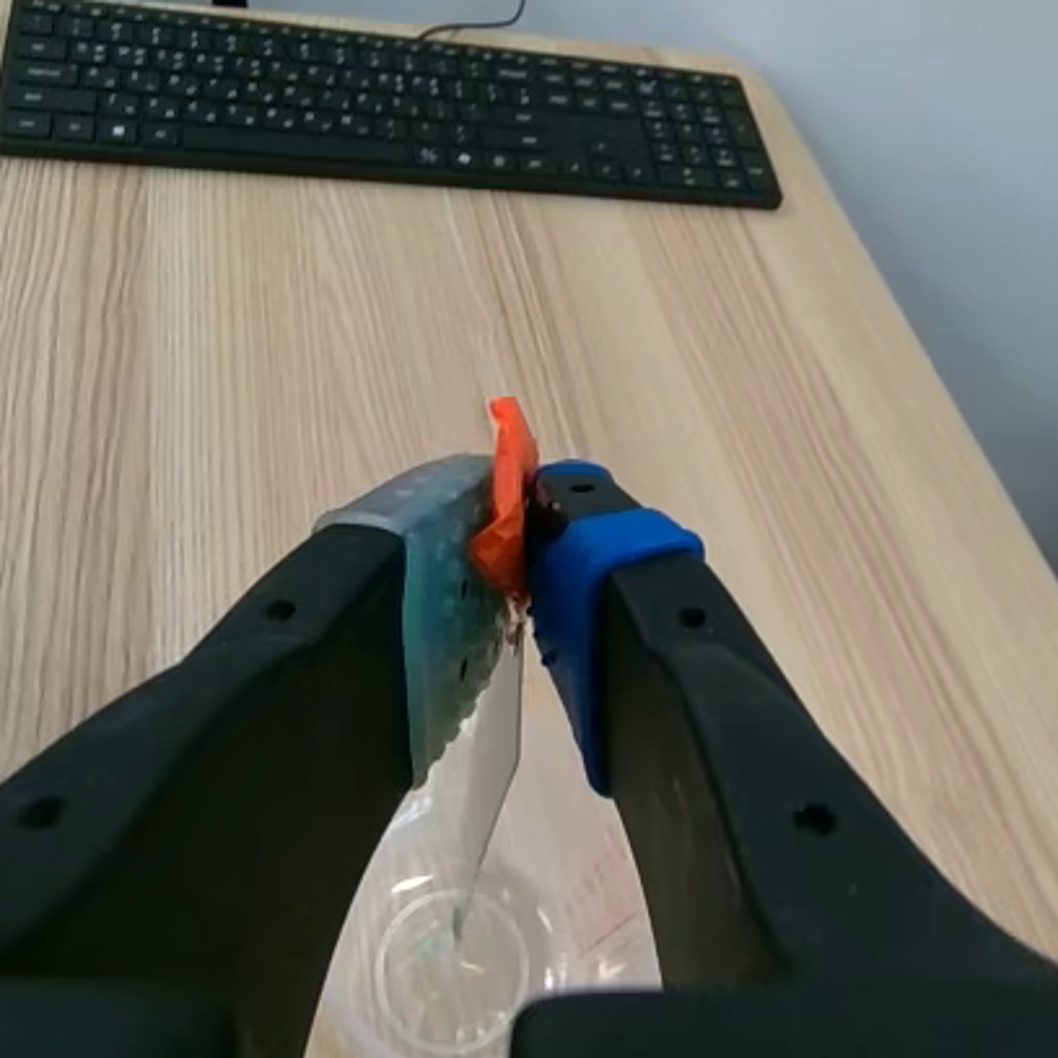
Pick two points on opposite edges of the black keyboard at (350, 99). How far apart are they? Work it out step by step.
True span ≈ 40.9 cm
Opposite edges: (2, 73), (757, 131)
Span in the image = sqrt((757 - 2)^2 + (131 - 73)^2) = 757 px
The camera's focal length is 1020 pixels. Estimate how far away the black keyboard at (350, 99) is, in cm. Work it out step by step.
Depth = focal length * true span / span in the image = 1020 * 40.9 / 757 = 55.1 cm
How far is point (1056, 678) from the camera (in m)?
0.444
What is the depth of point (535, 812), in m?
0.351
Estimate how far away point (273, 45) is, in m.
0.554
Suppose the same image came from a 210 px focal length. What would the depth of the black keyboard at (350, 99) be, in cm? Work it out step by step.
Depth = focal length * true span / span in the image = 210 * 40.9 / 757 = 11.3 cm
